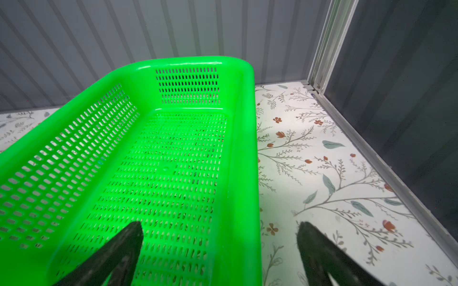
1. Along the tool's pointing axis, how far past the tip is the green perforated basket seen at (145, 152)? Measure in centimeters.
~16.9 cm
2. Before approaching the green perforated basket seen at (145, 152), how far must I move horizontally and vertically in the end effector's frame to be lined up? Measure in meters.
0.122 m to the left, then 0.051 m down
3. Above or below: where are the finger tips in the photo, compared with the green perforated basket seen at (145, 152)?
below
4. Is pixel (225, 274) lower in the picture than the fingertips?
yes
